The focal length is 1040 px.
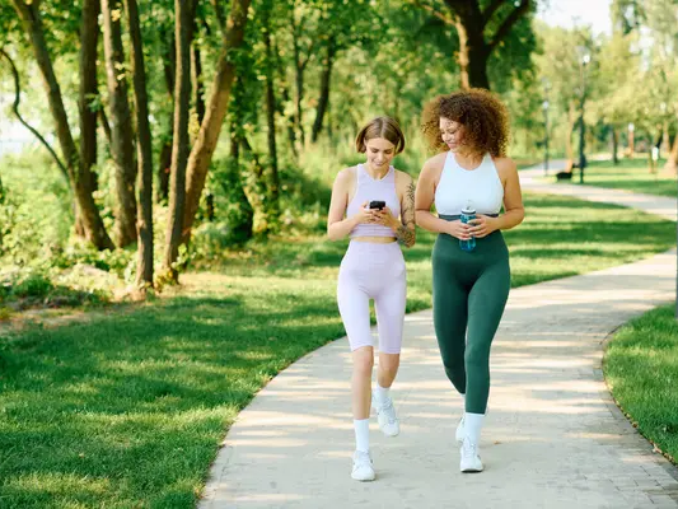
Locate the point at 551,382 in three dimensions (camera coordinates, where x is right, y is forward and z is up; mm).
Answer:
(1586, 7743, -955)

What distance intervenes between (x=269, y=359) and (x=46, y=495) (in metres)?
3.77

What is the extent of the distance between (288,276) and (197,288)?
187cm

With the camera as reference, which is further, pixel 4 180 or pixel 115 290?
pixel 4 180

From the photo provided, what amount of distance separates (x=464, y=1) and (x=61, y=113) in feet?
40.3

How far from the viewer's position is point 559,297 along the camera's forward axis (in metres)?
12.3

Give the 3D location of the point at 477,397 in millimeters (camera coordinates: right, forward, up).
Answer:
(734, 5489, -758)

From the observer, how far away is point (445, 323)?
5.75 meters

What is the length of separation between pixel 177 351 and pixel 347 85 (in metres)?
48.7

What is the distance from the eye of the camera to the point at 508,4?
29449 millimetres

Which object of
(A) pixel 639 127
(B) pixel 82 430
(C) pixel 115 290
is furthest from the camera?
(A) pixel 639 127

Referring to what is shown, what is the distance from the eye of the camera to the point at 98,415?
6.89 meters

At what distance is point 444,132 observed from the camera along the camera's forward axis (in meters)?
5.59

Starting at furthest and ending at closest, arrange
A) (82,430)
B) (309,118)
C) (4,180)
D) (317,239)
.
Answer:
(309,118), (317,239), (4,180), (82,430)

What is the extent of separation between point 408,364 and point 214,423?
2350 millimetres

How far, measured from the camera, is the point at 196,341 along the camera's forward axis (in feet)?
32.0

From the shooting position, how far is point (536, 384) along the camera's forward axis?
7664mm

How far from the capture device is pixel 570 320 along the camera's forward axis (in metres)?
10.6

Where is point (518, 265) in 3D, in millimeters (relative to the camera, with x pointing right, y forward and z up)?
(2727, 15765, -164)

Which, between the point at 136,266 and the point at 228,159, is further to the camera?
the point at 228,159

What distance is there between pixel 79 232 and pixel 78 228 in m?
0.07

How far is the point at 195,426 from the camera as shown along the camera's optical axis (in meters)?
6.51

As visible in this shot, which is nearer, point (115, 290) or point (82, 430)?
point (82, 430)
